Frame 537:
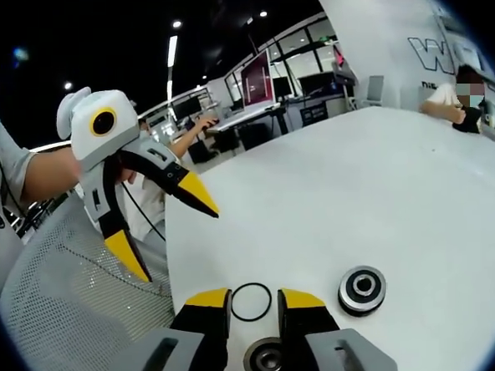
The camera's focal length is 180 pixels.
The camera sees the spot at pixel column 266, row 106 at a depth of 632 millimeters.
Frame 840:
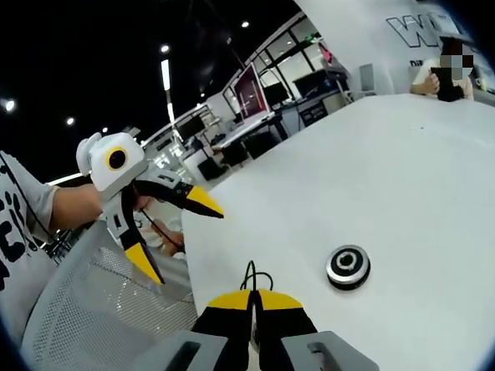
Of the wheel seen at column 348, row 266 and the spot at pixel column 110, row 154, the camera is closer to the wheel seen at column 348, row 266.
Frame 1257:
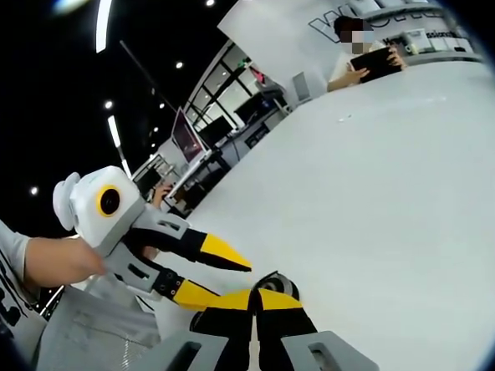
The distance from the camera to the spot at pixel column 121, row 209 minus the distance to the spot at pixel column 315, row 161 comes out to -182 millimeters.
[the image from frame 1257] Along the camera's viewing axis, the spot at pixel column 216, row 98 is 3643 millimeters out.
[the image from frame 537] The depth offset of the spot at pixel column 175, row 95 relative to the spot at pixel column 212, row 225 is 4044 millimeters.
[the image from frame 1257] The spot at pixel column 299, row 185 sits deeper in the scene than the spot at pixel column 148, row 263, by 151 millimeters.
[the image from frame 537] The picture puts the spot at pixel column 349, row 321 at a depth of 93 millimeters.
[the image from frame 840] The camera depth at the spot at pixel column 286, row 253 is 201 millimeters.
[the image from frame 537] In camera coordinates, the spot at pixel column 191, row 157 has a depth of 3411 millimeters.
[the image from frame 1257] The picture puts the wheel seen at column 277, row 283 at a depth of 128 millimeters.
